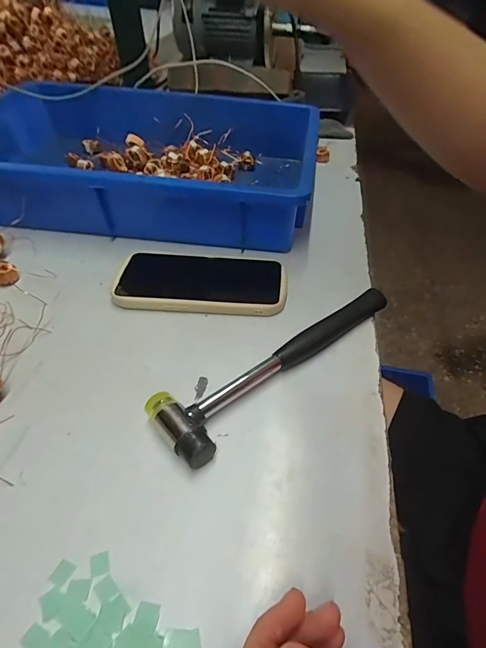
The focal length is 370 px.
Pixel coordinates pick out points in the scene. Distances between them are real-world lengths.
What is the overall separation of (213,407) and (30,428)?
0.431ft

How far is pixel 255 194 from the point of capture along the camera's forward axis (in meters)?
0.383

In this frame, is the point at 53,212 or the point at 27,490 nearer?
the point at 27,490

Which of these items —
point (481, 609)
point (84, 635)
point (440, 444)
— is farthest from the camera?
point (440, 444)

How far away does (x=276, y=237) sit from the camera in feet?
1.398

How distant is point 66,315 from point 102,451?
15.5cm

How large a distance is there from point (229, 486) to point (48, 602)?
4.42 inches

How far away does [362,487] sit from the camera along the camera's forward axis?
9.34 inches

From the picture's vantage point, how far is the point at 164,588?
0.203 meters

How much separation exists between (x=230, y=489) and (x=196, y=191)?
0.288 m

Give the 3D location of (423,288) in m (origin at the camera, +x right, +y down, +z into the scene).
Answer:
(0.762, -0.142, 1.498)

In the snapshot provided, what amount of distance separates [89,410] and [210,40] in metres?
0.654

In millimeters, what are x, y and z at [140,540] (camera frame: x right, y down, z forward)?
(-60, 132, 223)

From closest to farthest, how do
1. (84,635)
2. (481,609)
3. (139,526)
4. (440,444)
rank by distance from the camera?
(84,635) < (139,526) < (481,609) < (440,444)

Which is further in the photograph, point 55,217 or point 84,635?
point 55,217

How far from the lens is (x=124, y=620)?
0.193 meters

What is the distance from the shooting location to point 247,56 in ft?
2.182

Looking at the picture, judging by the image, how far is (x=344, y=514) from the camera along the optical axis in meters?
0.225

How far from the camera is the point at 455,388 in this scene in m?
1.140

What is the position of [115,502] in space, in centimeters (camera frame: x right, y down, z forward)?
(-8.0, 11.5, 24.0)

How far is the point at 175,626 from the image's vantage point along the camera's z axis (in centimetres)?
19.0

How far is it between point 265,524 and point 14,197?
417 mm
